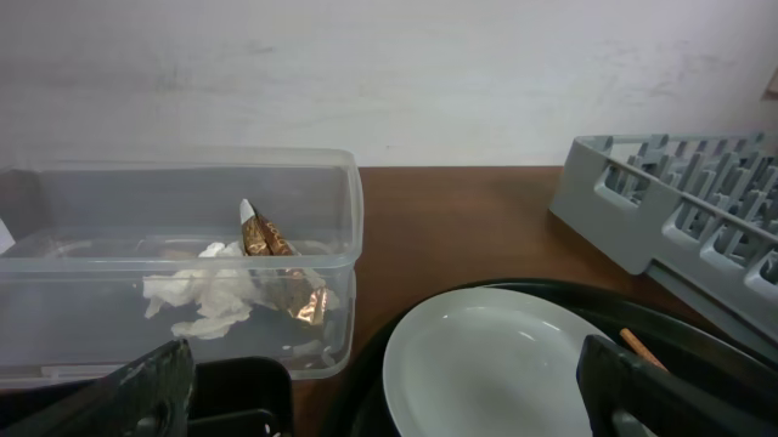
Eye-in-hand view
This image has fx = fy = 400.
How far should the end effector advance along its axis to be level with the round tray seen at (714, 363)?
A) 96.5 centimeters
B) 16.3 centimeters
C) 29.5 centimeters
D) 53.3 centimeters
B) 16.3 centimeters
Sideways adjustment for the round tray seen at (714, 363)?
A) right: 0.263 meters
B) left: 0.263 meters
A) right: 0.263 meters
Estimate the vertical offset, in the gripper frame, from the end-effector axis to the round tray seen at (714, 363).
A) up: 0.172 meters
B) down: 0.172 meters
B) down: 0.172 meters
